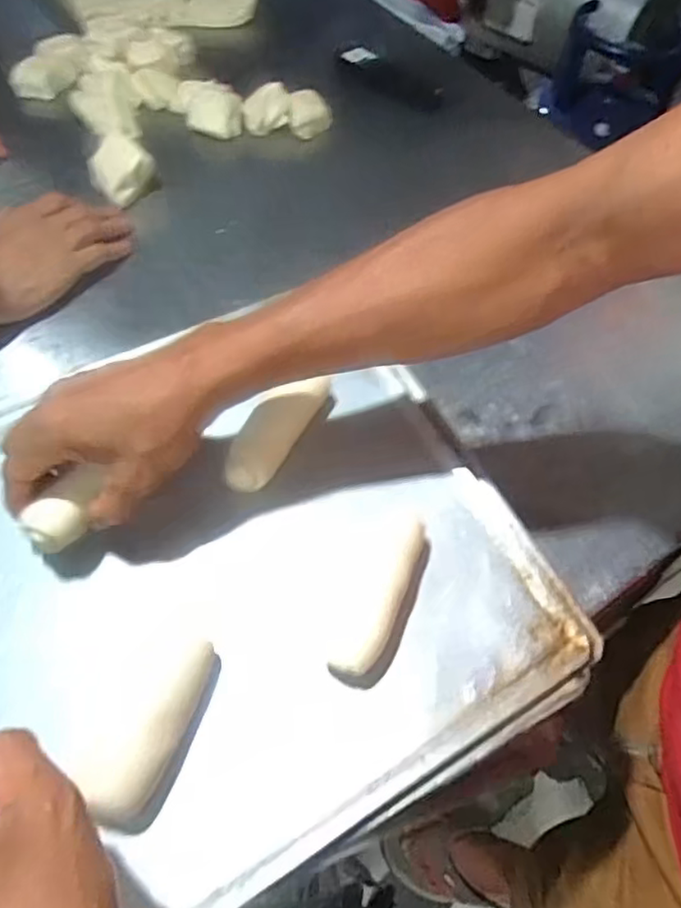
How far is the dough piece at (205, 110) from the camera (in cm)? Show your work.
Edge pixels: (175, 108), (242, 108)
Actual size ≈ 8.2 cm
Apparent size = 242 − 175 = 67 px
Focal length ≈ 630 px
Depth = focal length × actual size / apparent size = 630 × 8.2 / 67 = 77.1 cm
